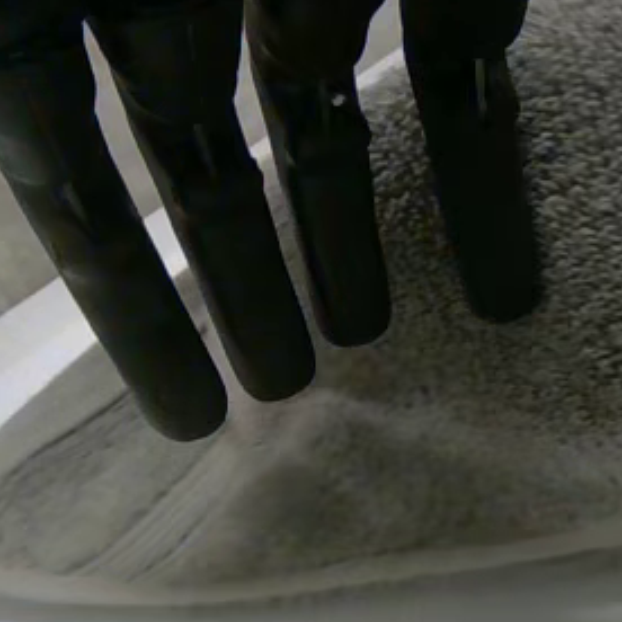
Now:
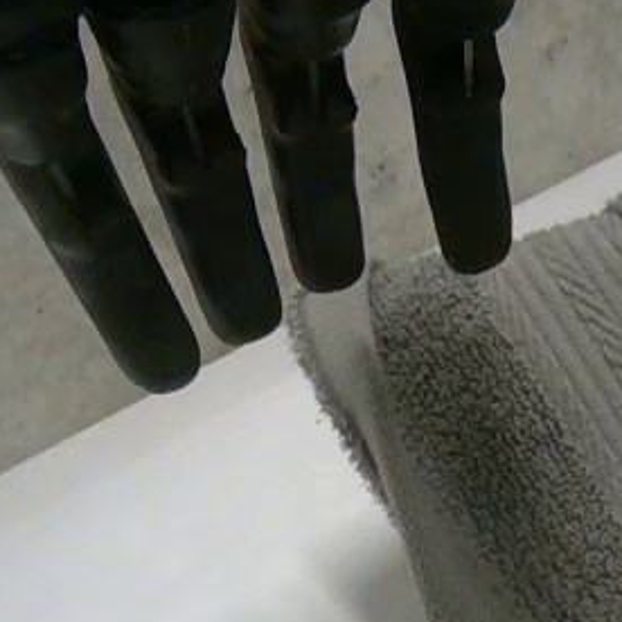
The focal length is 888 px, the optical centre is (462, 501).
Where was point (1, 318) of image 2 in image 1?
out of view
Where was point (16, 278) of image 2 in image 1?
out of view
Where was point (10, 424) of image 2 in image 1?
out of view
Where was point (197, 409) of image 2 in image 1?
[24, 345]
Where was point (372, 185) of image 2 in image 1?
hidden
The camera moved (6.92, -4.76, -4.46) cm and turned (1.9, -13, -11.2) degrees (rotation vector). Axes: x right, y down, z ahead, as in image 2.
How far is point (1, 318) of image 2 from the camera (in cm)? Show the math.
Same point in image 1: out of view, so can't triangulate
Estimated depth ~ 61.1 cm
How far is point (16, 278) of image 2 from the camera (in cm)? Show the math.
Same point in image 1: out of view, so can't triangulate
Estimated depth ~ 61.1 cm
